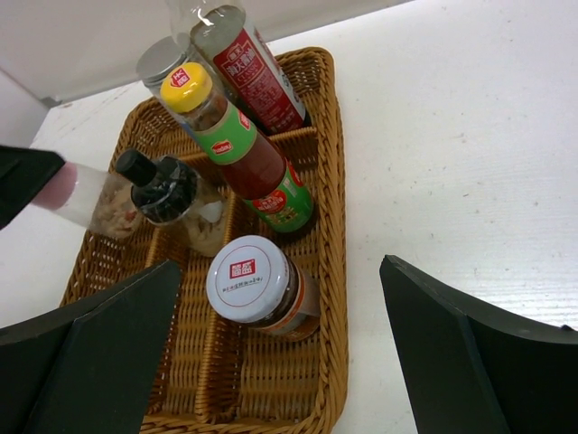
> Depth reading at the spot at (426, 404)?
10.0cm
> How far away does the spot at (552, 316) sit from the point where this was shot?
25.6cm
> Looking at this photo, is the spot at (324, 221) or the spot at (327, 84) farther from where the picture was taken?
the spot at (327, 84)
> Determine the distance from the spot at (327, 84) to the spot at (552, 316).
28.2cm
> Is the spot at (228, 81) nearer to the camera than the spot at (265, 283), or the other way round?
the spot at (265, 283)
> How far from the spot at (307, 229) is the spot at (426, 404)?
26.4cm
